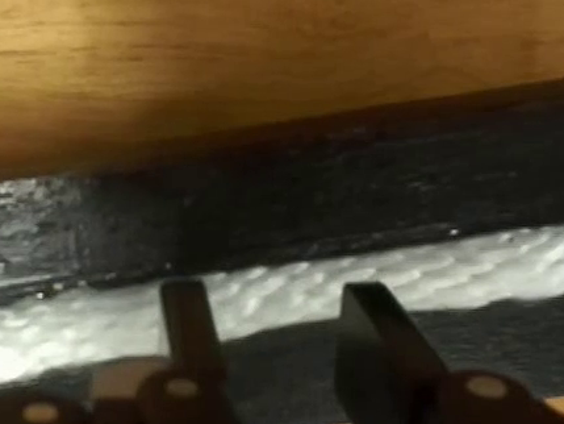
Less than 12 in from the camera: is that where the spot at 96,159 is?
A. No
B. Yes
B. Yes
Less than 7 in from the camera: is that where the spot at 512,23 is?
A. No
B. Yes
A. No
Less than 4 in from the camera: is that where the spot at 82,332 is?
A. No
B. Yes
A. No
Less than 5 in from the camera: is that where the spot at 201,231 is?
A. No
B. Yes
A. No
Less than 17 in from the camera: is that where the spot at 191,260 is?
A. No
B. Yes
B. Yes
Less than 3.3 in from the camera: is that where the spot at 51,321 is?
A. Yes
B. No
B. No
